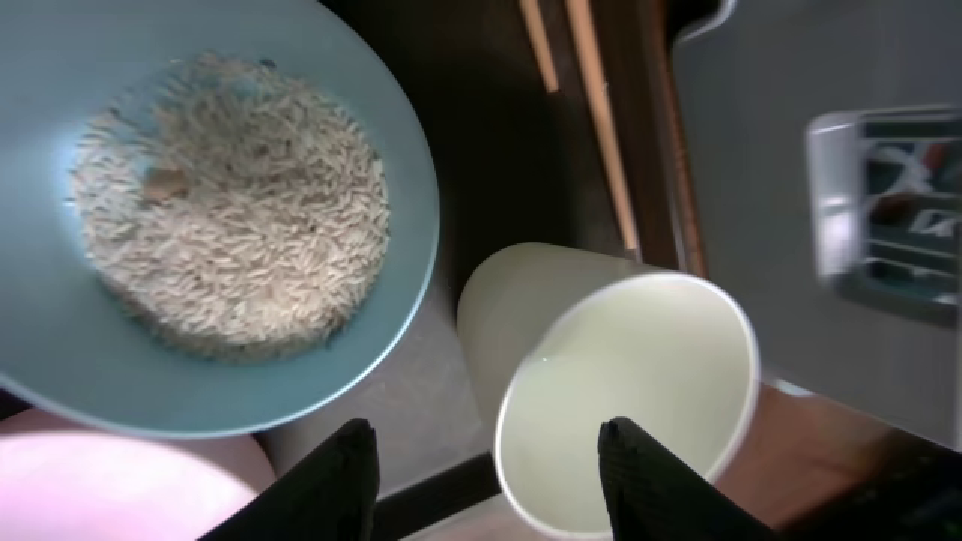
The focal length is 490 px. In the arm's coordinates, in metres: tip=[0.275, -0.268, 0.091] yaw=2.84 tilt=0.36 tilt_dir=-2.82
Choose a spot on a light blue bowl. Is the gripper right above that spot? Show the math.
Light blue bowl: at (84, 362)
Spot straight below the gripper: (406, 297)
Offset right in the picture ≈ -0.093 m
Offset up in the picture ≈ -0.002 m
Picture right, in the arm's axes = (cos(yaw), sin(yaw)) = (cos(2.84), sin(2.84)) = (-0.955, 0.297)
Picture up, in the arm's axes = (-sin(yaw), cos(yaw)) = (-0.297, -0.955)
Move = offset right · picture right + offset up · picture up = -0.093 · (-0.955, 0.297) + (-0.002) · (-0.297, -0.955) = (0.089, -0.026) m
Target = tip + move = (0.275, -0.268) + (0.089, -0.026) = (0.364, -0.294) m
Distance to move = √(0.089² + (-0.026)²) = 0.093 m
Lined up (within 0.02 m)? 0.093 ≥ 0.02, so no
